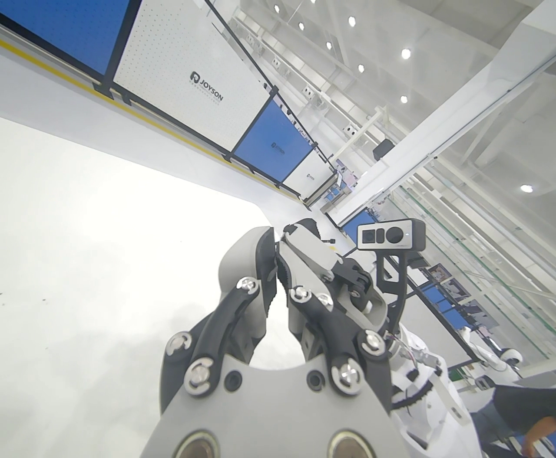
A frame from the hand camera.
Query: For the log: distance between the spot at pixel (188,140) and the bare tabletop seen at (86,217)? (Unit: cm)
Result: Looks like 217 cm.
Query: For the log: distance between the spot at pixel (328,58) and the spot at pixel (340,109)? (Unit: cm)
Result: Looks like 142 cm.
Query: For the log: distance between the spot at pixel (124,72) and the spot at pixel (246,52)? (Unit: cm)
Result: Looks like 103 cm.
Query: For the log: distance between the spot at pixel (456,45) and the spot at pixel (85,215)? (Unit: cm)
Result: Looks like 466 cm.
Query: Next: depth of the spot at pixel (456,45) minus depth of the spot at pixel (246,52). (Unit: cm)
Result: I'd say 86 cm.
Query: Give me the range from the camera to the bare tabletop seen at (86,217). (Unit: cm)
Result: I'd say 28 cm.
